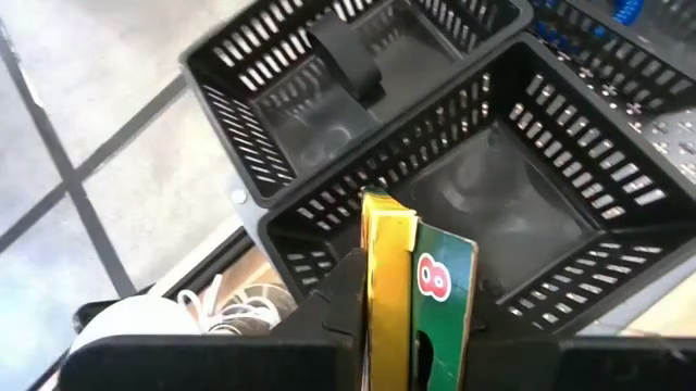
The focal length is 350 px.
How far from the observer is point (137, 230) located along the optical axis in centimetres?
136.8

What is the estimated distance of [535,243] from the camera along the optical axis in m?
0.184

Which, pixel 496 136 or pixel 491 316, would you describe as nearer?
pixel 491 316

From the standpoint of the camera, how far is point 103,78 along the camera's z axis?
1.577m

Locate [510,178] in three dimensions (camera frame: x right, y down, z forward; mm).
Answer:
(88, -11, 194)

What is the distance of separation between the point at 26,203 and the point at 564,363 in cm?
211.3

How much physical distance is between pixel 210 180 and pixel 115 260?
50.3cm

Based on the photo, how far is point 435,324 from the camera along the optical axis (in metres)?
0.070

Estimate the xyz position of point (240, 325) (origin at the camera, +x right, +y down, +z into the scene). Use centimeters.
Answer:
(-9.3, 10.7, 29.7)

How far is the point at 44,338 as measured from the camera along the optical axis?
1.383 m

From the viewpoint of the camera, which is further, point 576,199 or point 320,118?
point 320,118

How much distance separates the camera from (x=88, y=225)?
1442mm

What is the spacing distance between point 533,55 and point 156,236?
1458 millimetres

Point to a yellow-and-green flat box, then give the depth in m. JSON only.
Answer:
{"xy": [419, 276], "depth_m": 0.074}

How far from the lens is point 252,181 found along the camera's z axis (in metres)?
0.174

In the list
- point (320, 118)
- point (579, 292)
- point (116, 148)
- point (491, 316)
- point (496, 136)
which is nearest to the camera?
point (491, 316)

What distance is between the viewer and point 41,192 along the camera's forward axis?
154.4 centimetres

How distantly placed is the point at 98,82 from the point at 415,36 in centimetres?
185.0
